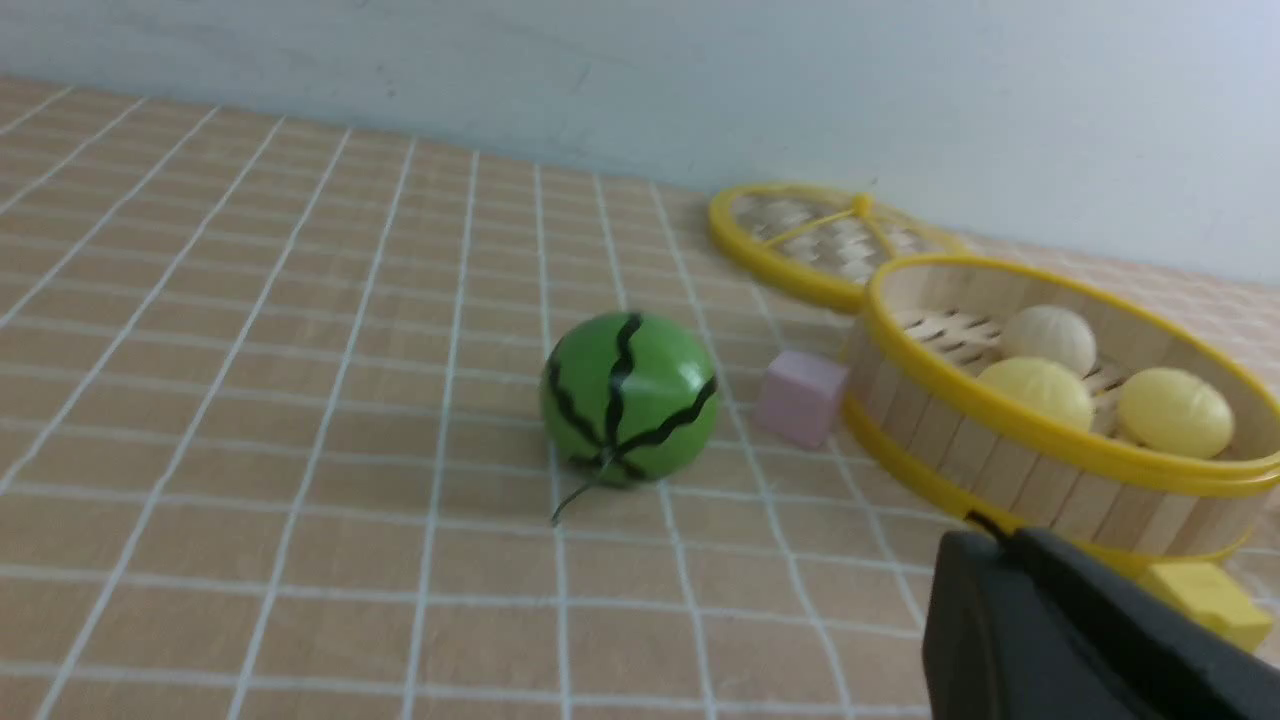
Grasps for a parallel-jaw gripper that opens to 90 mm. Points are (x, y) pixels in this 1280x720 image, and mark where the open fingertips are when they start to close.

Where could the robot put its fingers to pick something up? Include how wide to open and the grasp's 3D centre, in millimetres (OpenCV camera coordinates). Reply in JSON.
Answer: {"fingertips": [[522, 390], [733, 413]], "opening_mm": 90, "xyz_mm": [-6, 13, 369]}

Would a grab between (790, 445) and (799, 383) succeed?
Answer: Yes

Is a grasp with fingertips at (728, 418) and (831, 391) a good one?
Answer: No

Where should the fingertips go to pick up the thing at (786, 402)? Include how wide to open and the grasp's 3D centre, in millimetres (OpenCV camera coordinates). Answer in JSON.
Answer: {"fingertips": [[735, 369], [844, 467]], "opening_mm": 87, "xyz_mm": [71, 22, 453]}

